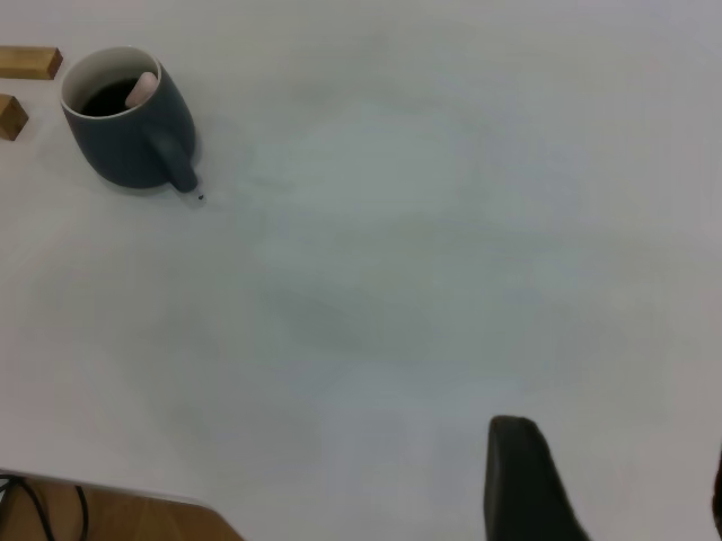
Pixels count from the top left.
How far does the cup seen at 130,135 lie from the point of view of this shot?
It's about 21.6 in away.
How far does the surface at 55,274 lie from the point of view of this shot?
It's about 22.3 in away.
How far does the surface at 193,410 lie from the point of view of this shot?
It's about 19.8 in away.
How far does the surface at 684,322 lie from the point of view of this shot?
It's about 20.5 in away.
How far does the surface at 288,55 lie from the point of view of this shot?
It's about 26.7 in away.
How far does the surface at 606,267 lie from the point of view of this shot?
It's about 21.5 in away.
